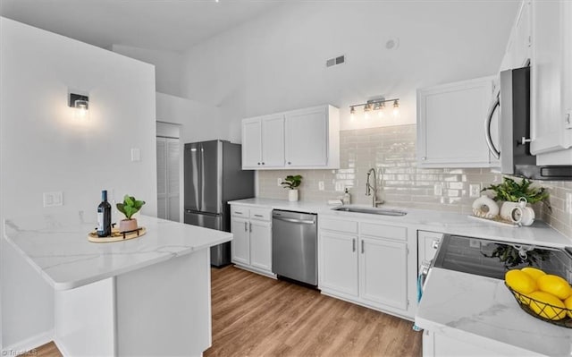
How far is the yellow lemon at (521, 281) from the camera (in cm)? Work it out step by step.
Edge pixels: (505, 273), (537, 289)
True span ≈ 11.6 cm
Span in pixels = √((537 − 505)² + (289 − 273)²) = 36 px
Focal length ≈ 270 px
Distance from the camera = focal length × true span ÷ span in pixels = 270 × 11.6 ÷ 36 = 87.0 cm
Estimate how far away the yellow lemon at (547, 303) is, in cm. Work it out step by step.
Edge pixels: (528, 295), (566, 312)
True span ≈ 12.1 cm
Span in pixels = √((566 − 528)² + (312 − 295)²) = 42 px
Distance from the camera = focal length × true span ÷ span in pixels = 270 × 12.1 ÷ 42 = 77.8 cm
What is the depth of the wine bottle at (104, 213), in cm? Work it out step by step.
Edge pixels: (104, 189), (104, 237)
True span ≈ 30.4 cm
Span in pixels = 237 − 189 = 48 px
Distance from the camera = focal length × true span ÷ span in pixels = 270 × 30.4 ÷ 48 = 171.0 cm
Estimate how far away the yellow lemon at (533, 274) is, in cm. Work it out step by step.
Edge pixels: (520, 269), (545, 274)
True span ≈ 8.9 cm
Span in pixels = √((545 − 520)² + (274 − 269)²) = 25 px
Distance from the camera = focal length × true span ÷ span in pixels = 270 × 8.9 ÷ 25 = 96.1 cm
